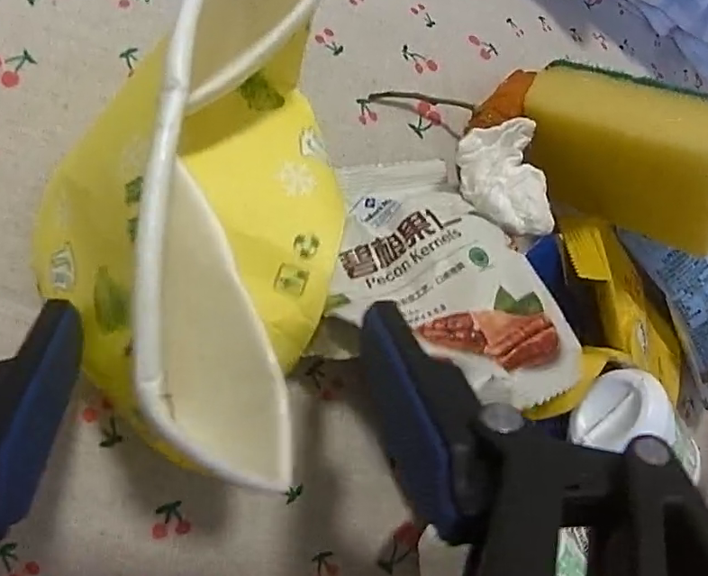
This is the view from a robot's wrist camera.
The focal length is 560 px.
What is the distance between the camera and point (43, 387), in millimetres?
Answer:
Roughly 83 millimetres.
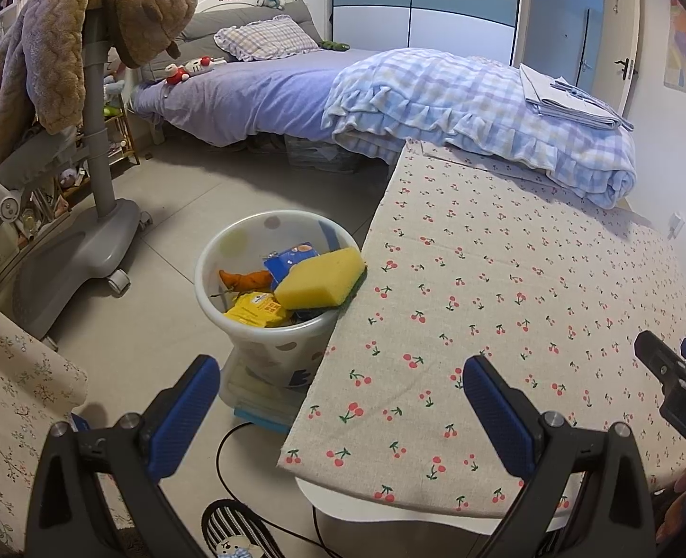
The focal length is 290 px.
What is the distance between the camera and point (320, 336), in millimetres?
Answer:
Roughly 281 millimetres.
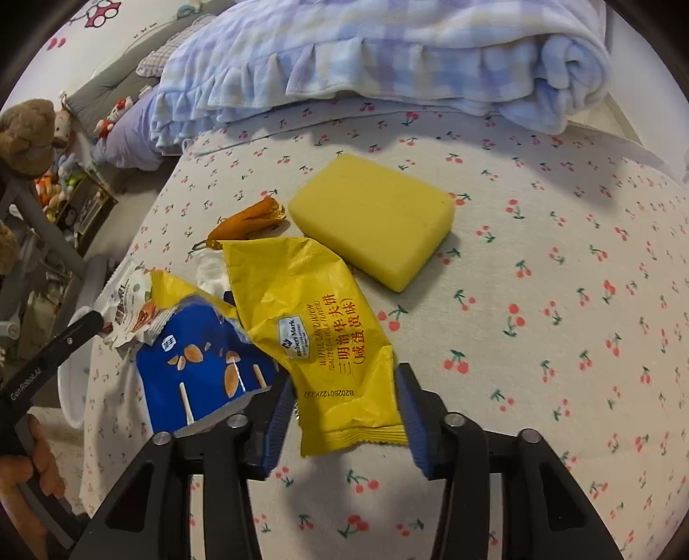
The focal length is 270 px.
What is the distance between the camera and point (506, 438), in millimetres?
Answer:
Roughly 69 millimetres.
